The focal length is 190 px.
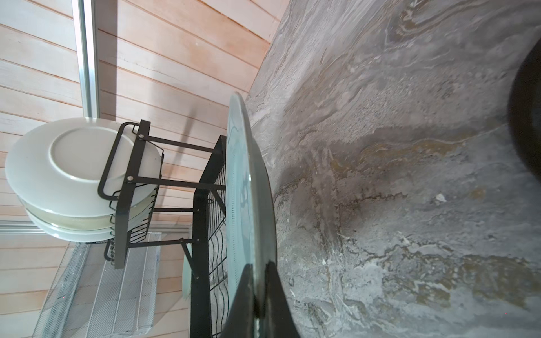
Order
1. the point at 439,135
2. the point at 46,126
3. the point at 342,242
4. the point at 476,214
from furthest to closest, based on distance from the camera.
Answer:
the point at 46,126 → the point at 342,242 → the point at 439,135 → the point at 476,214

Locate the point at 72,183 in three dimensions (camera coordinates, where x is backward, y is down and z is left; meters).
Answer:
(-0.273, 0.024, 0.266)

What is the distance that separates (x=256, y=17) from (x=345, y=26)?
26.5cm

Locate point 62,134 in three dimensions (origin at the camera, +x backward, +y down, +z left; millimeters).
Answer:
(-302, -48, 311)

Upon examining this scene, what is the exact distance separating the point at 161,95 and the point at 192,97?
0.282 ft

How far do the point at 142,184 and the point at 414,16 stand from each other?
1.377ft

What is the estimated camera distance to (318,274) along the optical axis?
0.248m

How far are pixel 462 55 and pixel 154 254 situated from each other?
974 millimetres

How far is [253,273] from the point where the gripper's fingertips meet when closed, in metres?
0.017

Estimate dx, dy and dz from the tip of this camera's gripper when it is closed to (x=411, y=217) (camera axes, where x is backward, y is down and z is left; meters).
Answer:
(-0.077, -0.007, -0.141)

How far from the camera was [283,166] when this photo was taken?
351 mm

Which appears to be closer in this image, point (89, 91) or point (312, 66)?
point (312, 66)

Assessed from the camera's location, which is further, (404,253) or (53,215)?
(53,215)

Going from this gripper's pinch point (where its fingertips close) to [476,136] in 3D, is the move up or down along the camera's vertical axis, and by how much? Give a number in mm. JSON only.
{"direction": "up", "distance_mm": 71}

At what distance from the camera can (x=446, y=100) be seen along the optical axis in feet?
0.532

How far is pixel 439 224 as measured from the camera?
0.154 meters

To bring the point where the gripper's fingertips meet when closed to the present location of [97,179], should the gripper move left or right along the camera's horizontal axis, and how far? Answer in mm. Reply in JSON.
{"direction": "left", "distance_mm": 243}

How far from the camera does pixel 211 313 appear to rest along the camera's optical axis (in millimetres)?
500

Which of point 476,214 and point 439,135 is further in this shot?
point 439,135

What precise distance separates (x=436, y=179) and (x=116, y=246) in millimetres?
477

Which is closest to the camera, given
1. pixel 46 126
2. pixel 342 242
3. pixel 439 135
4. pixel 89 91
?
pixel 439 135

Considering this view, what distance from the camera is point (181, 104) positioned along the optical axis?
0.567m

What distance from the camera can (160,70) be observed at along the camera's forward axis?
495 millimetres

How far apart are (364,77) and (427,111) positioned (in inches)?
3.37

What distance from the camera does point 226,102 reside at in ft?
1.931

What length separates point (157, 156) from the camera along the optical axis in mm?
375

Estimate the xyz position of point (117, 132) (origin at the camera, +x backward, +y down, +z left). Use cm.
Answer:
(-34.8, -5.7, 25.6)
